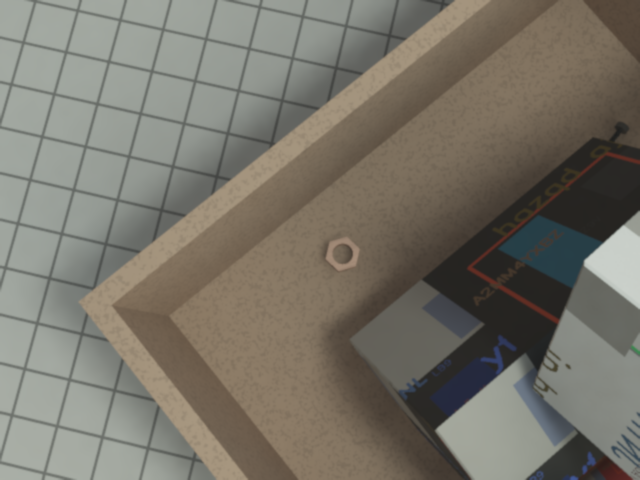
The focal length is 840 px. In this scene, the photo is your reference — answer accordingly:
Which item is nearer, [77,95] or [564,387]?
[564,387]

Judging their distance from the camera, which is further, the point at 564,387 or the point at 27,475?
the point at 27,475

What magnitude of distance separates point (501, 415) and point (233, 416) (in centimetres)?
13.2

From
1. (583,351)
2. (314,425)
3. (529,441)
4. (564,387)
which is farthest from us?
(314,425)

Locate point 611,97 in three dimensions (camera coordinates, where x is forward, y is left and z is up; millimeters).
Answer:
(451, -157, 77)

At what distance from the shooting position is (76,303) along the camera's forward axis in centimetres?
44.3

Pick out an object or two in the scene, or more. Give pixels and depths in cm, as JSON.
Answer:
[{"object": "nut", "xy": [342, 243], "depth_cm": 43.4}]

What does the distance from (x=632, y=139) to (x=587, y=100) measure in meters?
0.03

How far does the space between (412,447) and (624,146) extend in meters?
0.18

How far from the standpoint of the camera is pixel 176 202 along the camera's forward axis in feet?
1.48

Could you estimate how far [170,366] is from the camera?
1.115 ft

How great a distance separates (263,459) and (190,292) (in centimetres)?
9.5

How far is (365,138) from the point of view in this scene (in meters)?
0.40

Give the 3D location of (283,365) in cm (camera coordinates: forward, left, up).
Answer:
(43.5, 1.9, -6.5)

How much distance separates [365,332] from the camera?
0.39 meters

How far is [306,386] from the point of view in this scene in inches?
17.07

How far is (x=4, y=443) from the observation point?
43.5 centimetres

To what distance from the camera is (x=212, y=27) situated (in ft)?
1.51
